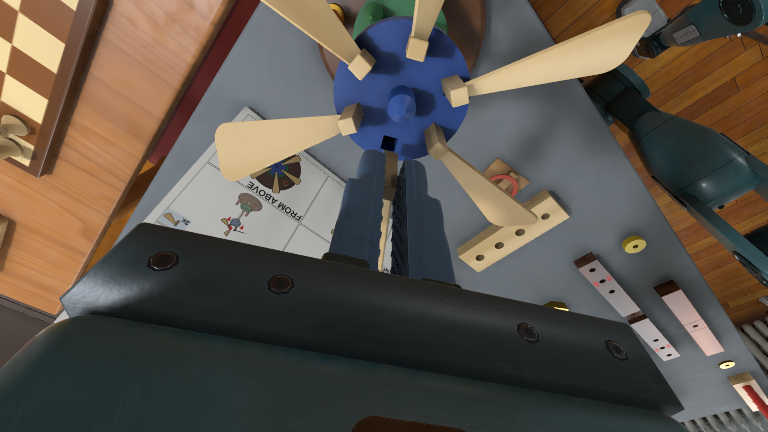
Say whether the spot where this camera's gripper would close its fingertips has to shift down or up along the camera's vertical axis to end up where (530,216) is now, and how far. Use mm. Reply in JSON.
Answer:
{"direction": "down", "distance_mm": 21}

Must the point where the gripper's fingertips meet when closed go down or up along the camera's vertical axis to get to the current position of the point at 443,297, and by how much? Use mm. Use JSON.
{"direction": "down", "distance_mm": 38}

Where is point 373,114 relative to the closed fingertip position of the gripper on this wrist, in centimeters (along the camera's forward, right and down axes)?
(2.2, -0.8, -3.5)

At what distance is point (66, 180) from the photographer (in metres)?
0.512

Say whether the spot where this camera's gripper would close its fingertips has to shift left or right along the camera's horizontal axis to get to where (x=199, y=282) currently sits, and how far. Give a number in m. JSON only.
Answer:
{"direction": "left", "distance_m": 0.035}

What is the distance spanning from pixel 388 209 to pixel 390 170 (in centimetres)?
1.9

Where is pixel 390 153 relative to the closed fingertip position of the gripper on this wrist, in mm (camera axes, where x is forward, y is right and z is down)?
(16, 1, -13)

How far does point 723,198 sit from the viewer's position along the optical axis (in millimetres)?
508

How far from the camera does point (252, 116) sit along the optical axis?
425mm

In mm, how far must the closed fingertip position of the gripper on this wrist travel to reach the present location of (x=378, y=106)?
44

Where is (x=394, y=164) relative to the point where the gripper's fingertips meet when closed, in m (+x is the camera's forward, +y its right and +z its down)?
(0.008, 0.003, -0.005)

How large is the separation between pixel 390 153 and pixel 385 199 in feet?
0.111

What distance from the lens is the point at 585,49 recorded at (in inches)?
5.44

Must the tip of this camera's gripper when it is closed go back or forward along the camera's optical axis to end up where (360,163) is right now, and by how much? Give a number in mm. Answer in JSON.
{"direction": "back", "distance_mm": 18}

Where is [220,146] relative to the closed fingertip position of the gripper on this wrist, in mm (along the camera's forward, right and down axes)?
(27, -95, -19)

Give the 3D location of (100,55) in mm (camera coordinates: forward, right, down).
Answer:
(396, -354, -200)

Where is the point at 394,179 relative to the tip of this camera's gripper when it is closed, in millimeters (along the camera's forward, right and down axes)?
(-4, 2, 3)

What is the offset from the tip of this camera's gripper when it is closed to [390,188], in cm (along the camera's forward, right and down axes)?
(-0.9, 0.0, 0.8)

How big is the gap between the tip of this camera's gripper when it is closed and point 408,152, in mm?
40
